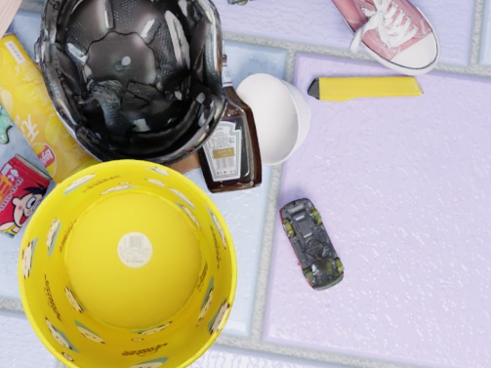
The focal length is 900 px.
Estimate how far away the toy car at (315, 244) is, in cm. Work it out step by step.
Opposite edges: (292, 200), (331, 287)
True size across the view ≈ 12.2 cm
Size in the image = √((331 − 292)² + (287 − 200)²) = 95 px
Depth = focal length × true size / size in the image = 900 × 12.2 / 95 = 115.6 cm
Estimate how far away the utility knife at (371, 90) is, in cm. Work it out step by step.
Opposite edges: (307, 89), (421, 88)
True size across the view ≈ 15.1 cm
Size in the image = √((421 − 307)² + (89 − 88)²) = 114 px
Depth = focal length × true size / size in the image = 900 × 15.1 / 114 = 119.2 cm
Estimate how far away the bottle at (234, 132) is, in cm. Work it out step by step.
Opposite edges: (224, 86), (242, 190)
True size across the view ≈ 13.7 cm
Size in the image = √((242 − 224)² + (190 − 86)²) = 106 px
Depth = focal length × true size / size in the image = 900 × 13.7 / 106 = 116.3 cm
